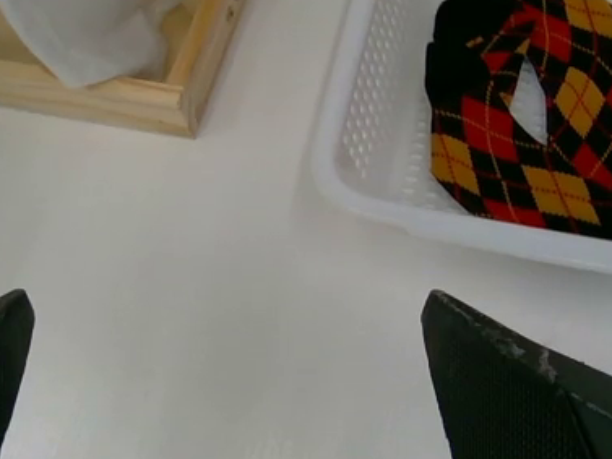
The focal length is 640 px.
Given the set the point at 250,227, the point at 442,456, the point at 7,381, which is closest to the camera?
the point at 7,381

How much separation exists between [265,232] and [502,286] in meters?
0.165

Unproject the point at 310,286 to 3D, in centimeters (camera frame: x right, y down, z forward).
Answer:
(0.2, 3.9, 44.6)

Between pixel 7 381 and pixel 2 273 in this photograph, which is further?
pixel 2 273

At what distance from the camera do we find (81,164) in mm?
507

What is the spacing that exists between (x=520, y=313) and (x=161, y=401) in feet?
0.795

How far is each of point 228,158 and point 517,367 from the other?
409mm

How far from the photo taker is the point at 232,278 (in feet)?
1.491

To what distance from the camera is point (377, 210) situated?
0.353m

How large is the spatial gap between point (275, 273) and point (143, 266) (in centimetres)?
9.9

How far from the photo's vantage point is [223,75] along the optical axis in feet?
1.726

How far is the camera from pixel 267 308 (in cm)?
44.3

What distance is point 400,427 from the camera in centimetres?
40.4

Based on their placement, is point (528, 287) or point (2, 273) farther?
point (2, 273)

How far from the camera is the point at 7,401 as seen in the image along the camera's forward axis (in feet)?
0.422

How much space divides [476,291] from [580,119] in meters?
0.145

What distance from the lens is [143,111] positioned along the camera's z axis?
1.578 feet

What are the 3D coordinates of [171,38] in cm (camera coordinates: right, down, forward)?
(-11.7, -16.7, 54.1)

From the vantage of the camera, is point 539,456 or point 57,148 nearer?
point 539,456

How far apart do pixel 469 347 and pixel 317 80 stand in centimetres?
41.5

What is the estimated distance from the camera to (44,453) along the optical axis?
0.418 metres

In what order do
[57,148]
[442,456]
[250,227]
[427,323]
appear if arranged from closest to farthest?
1. [427,323]
2. [442,456]
3. [250,227]
4. [57,148]

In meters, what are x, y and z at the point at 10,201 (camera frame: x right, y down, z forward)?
(-0.243, -0.023, 0.500)
